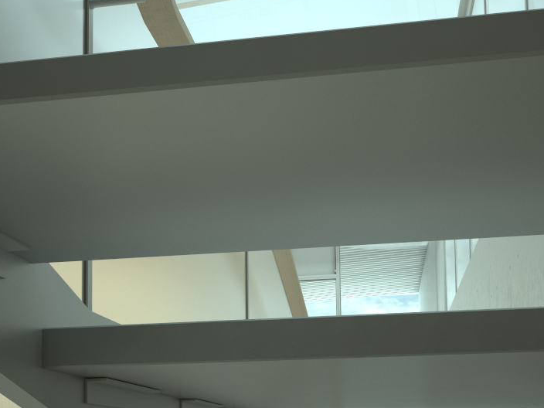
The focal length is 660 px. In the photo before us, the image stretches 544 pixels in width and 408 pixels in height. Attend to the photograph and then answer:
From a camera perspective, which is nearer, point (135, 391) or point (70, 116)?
point (70, 116)

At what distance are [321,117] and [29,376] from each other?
70 cm

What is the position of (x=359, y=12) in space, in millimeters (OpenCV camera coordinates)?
(985, -2013, 8199)

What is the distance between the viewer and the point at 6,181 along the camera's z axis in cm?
83

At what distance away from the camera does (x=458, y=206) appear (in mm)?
904

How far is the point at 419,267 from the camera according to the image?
1298 cm

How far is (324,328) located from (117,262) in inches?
26.4

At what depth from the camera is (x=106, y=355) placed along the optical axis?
1107 mm

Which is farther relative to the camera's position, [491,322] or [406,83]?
[491,322]

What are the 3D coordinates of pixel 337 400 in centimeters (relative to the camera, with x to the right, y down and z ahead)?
(20, 58, 195)

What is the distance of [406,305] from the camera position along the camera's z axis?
12.8m

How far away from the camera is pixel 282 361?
1.06m

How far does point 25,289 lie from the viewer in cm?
111

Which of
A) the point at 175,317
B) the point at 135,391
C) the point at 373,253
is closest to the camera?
the point at 135,391

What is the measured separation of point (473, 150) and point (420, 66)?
0.18 metres

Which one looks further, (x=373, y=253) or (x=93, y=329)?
(x=373, y=253)

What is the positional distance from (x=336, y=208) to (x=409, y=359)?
32 centimetres

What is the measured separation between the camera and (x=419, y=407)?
2.35m

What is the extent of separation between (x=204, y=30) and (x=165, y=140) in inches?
307

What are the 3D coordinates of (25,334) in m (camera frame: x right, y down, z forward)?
(-0.41, 0.21, 1.09)

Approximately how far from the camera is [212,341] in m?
1.08

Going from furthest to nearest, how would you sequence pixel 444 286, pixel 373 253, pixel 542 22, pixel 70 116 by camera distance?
1. pixel 373 253
2. pixel 444 286
3. pixel 70 116
4. pixel 542 22

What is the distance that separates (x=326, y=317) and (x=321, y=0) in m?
7.27
